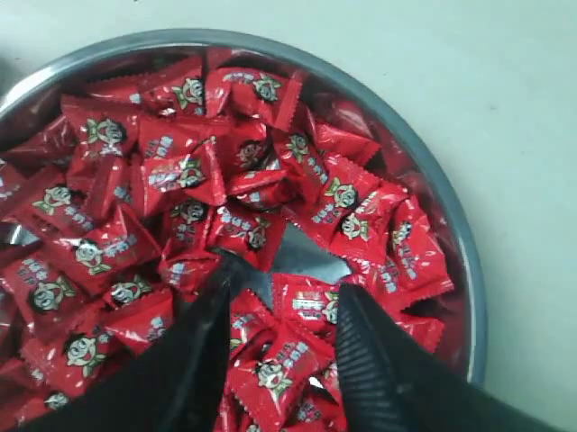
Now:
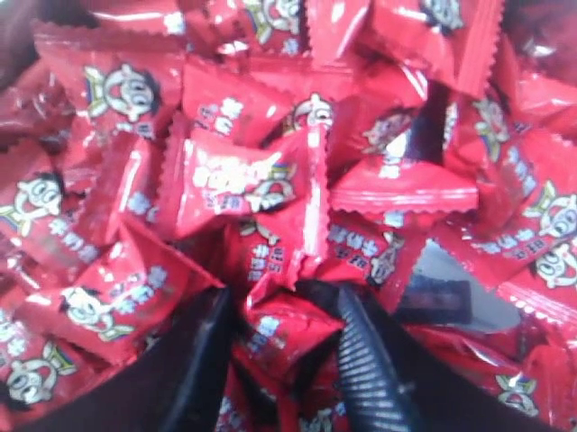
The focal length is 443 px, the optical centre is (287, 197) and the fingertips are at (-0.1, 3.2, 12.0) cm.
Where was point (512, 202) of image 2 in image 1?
[315, 187]
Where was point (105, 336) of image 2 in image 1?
[93, 270]
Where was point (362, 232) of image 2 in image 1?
[241, 217]
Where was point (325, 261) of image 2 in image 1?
[221, 234]
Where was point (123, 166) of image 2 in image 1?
[106, 170]
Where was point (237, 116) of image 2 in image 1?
[169, 146]
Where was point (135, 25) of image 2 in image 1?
[114, 99]
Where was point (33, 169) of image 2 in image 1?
[54, 182]
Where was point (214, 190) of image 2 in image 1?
[159, 182]
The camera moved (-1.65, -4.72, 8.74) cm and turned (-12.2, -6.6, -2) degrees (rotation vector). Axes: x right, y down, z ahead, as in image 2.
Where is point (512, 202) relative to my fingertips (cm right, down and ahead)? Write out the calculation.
Match in image 1: (315, 187)
Lens distortion: small
Corrected for the turn = (315, 187) rotated by (12.2, 6.6, 2) degrees = (371, 92)
Parallax in x = 371 − 512 = -141 px
Pixels from centre = 371 − 287 = 84 px
Depth = (focal length × move right − pixels from centre × move ahead) / parallax = (443 × (-1.65) − 84 × 8.74) / (-141) = (-730.95 − 734.16) / (-141) = -1465.11 / (-141) = 10.4 cm
Right of the camera = (x − centre x) × depth / focal length = (512 − 287) × 10.4 / 443 = 5.3 cm
Down from the camera = (y − centre y) × depth / focal length = (202 − 197) × 10.4 / 443 = 0.1 cm
Offset = (right, down, depth) − fingertips = (5.3, 0.1, 10.4) − (-0.1, 3.2, 12.0) = (5.4, -3.1, -1.6) cm
Is that point where the fingertips would close? no
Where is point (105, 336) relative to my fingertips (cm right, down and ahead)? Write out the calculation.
Match in image 1: (93, 270)
Lens distortion: small
Corrected for the turn = (93, 270) rotated by (12.2, 6.6, 2) degrees = (152, 168)
Parallax in y = 168 − 336 = -168 px
Pixels from centre = 168 − 197 = -29 px
Depth = (focal length × move down − pixels from centre × move ahead) / parallax = (443 × (-4.72) − (-29) × 8.74) / (-168) = (-2090.96 − (-253.46)) / (-168) = -1837.5 / (-168) = 10.9 cm
Right of the camera = (x − centre x) × depth / focal length = (105 − 287) × 10.9 / 443 = -4.5 cm
Down from the camera = (y − centre y) × depth / focal length = (336 − 197) × 10.9 / 443 = 3.4 cm
Offset = (right, down, depth) − fingertips = (-4.5, 3.4, 10.9) − (-0.1, 3.2, 12.0) = (-4.4, 0.2, -1.1) cm
Is that point where the fingertips would close? maybe
